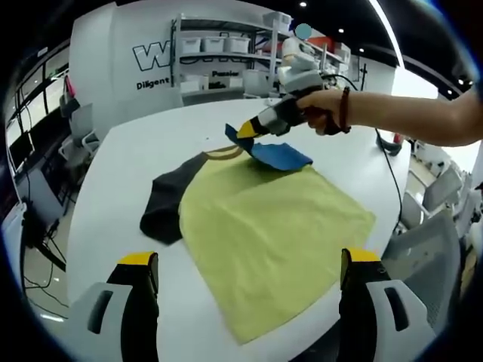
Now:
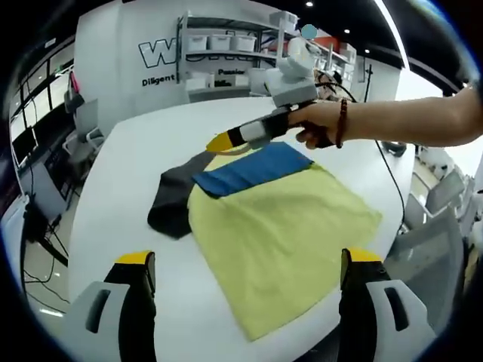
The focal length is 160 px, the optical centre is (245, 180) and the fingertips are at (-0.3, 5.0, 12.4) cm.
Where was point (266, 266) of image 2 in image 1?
[256, 271]
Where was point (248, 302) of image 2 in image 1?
[239, 306]
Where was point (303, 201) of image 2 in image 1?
[294, 205]
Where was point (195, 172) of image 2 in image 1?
[186, 177]
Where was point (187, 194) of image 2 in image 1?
[178, 199]
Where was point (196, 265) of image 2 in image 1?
[187, 271]
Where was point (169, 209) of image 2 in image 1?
[161, 215]
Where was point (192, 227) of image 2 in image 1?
[183, 233]
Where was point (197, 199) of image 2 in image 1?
[188, 204]
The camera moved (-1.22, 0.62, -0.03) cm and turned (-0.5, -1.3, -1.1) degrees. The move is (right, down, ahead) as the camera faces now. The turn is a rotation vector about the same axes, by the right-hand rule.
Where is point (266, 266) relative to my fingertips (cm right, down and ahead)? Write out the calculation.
In image 1: (256, 271)
Lens distortion: too large to triangulate
Depth by eye ≈ 20.4 cm
Right of the camera ≈ 3.0 cm
Down from the camera ≈ 12.3 cm
Offset = (right, down, depth) - fingertips = (3.0, 12.3, 20.4) - (-0.3, 5.0, 12.4) = (3.3, 7.3, 8.0) cm
If I closed now, would that point be between the fingertips? no
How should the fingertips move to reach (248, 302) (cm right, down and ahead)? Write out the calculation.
In image 1: (239, 306)
Lens distortion: too large to triangulate
Depth by eye ≈ 16.3 cm
Right of the camera ≈ 0.4 cm
Down from the camera ≈ 15.7 cm
Offset = (right, down, depth) - fingertips = (0.4, 15.7, 16.3) - (-0.3, 5.0, 12.4) = (0.7, 10.7, 3.9) cm
If I closed now, would that point be between the fingertips? no
